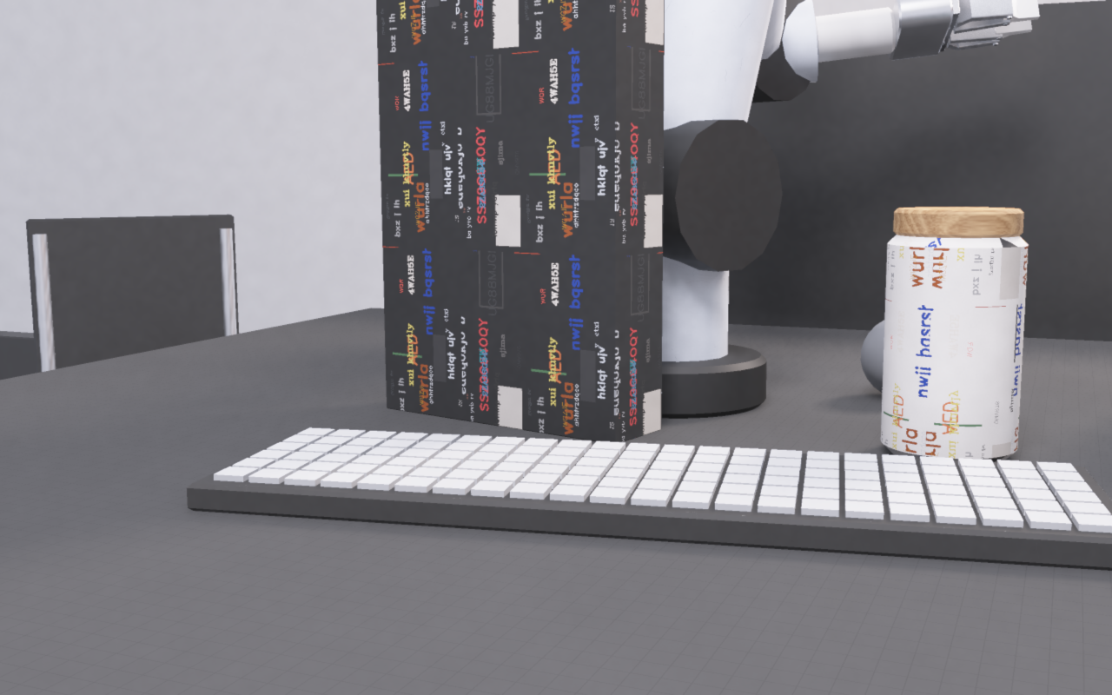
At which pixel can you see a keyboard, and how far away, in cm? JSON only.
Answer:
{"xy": [679, 495], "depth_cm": 54.7}

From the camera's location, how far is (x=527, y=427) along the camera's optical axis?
764 mm

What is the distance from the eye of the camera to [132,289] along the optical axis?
250.4cm

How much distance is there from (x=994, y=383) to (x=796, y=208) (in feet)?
2.300

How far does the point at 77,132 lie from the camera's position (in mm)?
4635

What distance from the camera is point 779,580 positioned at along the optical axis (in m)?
0.482

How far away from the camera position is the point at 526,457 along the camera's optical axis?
2.041ft

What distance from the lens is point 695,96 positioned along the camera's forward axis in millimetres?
806

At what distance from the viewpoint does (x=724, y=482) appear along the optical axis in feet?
1.872

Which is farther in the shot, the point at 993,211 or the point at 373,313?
the point at 373,313

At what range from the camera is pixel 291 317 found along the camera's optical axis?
458.0cm

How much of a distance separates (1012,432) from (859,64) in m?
0.714

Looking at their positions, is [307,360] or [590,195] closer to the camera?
[590,195]

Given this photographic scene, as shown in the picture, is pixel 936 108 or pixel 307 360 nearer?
pixel 307 360

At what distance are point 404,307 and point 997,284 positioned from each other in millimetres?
384

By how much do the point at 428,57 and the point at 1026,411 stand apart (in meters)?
0.470

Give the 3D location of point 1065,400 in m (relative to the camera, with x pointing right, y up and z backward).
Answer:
(0.365, -0.038, -0.856)

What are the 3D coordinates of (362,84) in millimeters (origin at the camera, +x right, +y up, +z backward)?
(-712, 968, -4397)
